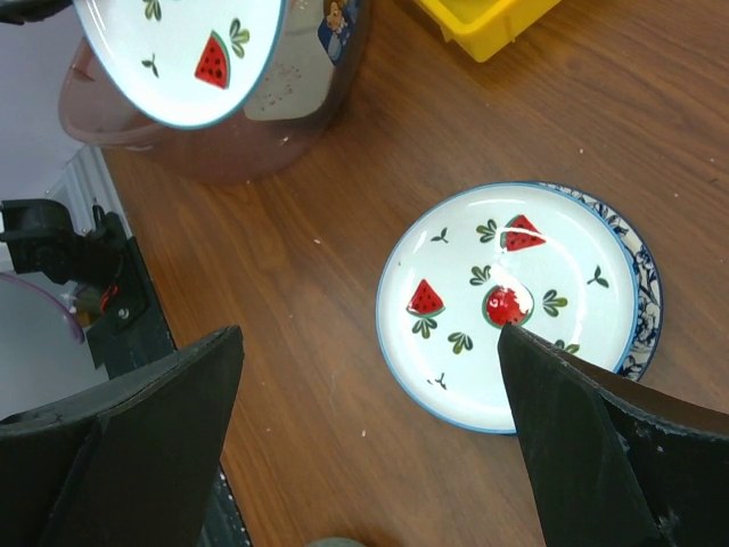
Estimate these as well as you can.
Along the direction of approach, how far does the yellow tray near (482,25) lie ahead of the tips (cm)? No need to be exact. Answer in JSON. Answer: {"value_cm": 37}
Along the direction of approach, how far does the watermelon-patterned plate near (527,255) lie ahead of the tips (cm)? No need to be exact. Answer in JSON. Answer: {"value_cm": 17}
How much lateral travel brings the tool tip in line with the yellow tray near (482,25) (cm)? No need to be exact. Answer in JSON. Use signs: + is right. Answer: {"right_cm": 10}
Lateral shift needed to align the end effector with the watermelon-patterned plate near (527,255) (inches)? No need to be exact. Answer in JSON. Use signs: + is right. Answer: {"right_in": 5}
